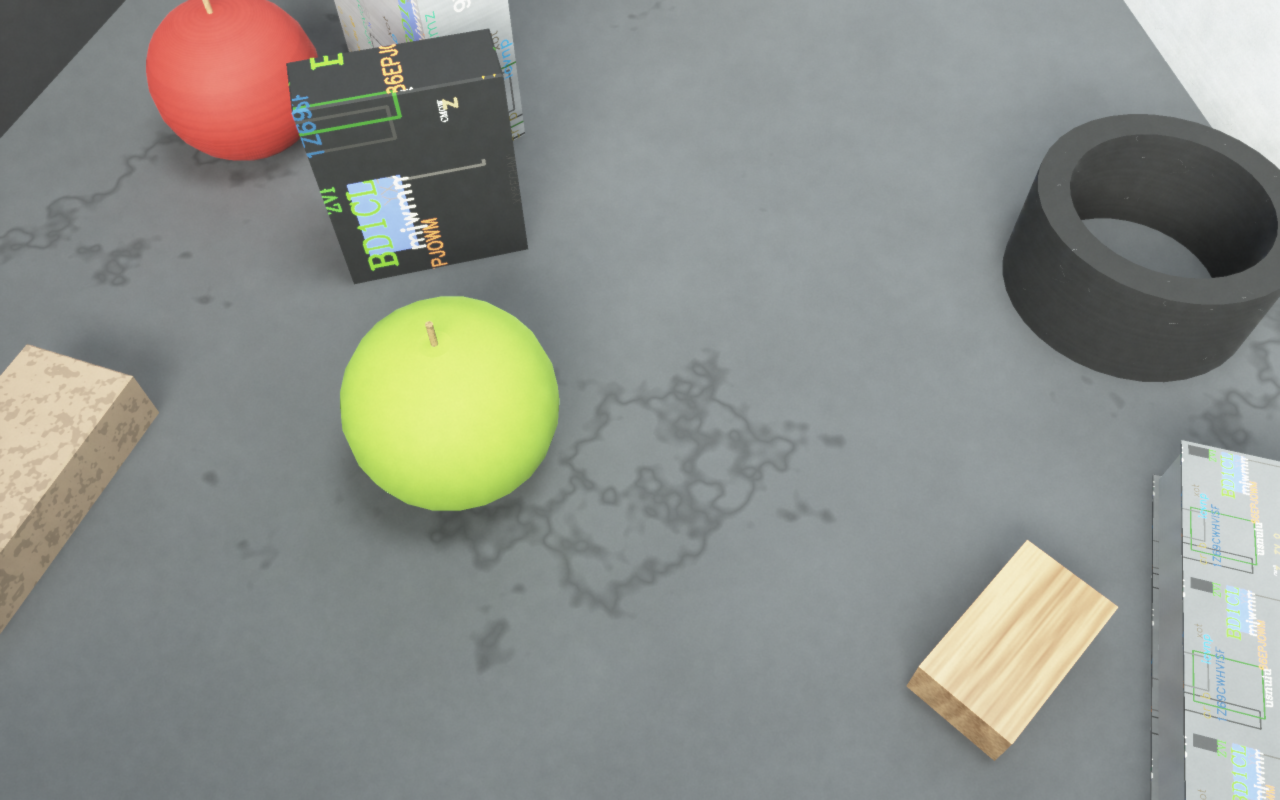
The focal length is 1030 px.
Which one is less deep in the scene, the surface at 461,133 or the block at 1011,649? the block at 1011,649
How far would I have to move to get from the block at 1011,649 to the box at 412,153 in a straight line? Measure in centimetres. about 27.2 cm
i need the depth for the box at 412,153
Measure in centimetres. about 38.5 cm
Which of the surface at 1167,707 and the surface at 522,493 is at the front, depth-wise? the surface at 1167,707
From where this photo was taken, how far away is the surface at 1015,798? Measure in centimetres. about 31.7 cm
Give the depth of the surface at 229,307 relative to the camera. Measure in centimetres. about 42.8 cm
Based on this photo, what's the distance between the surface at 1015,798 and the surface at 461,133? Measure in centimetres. about 29.5 cm
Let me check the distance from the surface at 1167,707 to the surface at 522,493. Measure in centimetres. about 22.5 cm
